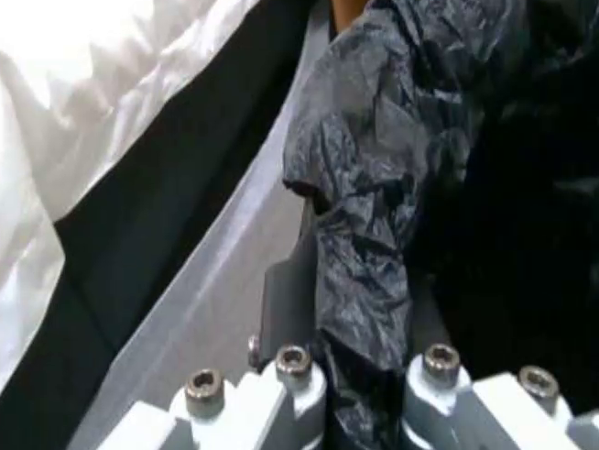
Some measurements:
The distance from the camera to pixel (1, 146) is twenty-five centimetres.
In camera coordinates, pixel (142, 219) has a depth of forty-five centimetres.
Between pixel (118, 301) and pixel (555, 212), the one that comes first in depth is pixel (555, 212).
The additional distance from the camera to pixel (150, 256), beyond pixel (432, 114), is thirty-three centimetres.
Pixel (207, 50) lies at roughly fifty-two centimetres from the camera.
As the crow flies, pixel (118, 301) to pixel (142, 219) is seven centimetres.
